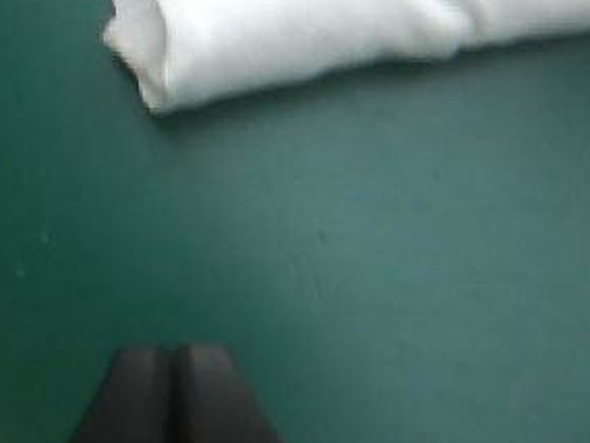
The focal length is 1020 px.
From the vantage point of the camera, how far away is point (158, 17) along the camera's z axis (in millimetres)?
324

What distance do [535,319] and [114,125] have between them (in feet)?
0.47

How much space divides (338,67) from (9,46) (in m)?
0.11

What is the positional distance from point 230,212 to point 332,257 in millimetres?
35

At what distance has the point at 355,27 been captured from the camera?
0.33 meters

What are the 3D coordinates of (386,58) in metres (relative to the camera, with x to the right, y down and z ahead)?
(0.029, -0.053, 0.334)

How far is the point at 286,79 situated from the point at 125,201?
0.07 m

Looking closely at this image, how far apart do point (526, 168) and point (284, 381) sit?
101mm

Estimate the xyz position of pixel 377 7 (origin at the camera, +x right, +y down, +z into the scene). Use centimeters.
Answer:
(2.6, -6.8, 32.7)

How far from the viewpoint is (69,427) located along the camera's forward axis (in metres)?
0.32

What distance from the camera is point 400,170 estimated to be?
33.1cm

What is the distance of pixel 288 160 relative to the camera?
12.97 inches

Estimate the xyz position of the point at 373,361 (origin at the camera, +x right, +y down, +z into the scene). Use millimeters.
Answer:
(24, 43, 326)

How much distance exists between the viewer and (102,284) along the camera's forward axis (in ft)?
1.06

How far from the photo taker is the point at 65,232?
0.32 metres

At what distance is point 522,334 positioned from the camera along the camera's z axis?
1.079 ft

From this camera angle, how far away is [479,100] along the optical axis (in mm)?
334

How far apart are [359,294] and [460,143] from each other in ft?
0.19
